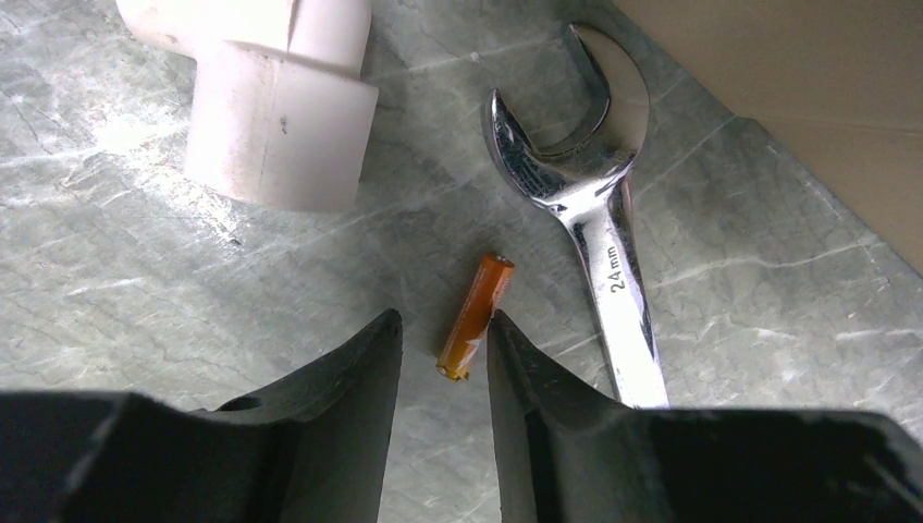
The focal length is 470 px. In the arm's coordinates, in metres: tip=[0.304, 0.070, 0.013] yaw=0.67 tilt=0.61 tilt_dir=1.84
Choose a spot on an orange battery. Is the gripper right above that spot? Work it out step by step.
Orange battery: pixel (494, 271)
Where the gripper would land: (437, 311)
Gap right in the image ≈ 0.016 m
Gap up in the image ≈ 0.017 m
Image right, in the arm's axes = (cos(yaw), sin(yaw)) = (cos(0.67), sin(0.67)) = (0.784, 0.621)
Image up, in the arm's axes = (-sin(yaw), cos(yaw)) = (-0.621, 0.784)
Move = gap right × image right + gap up × image up = 0.016 × (0.784, 0.621) + 0.017 × (-0.621, 0.784) = (0.002, 0.023) m
Target = tip + move = (0.304, 0.070) + (0.002, 0.023) = (0.306, 0.093) m
Distance to move = √(0.002² + 0.023²) = 0.023 m
Lined up (within 0.02 m)? 0.023 ≥ 0.02, so no
